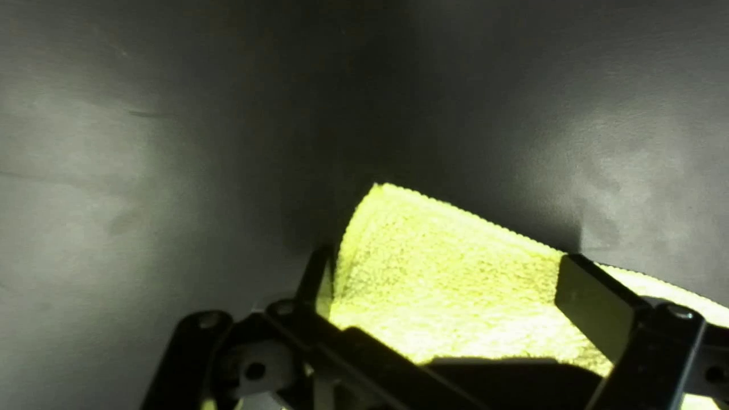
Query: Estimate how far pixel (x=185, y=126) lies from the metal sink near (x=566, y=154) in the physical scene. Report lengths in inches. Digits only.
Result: not in this picture
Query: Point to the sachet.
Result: not in view
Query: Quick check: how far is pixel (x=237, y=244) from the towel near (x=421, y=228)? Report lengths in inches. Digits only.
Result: 2.7
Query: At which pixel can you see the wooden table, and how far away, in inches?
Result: no wooden table visible
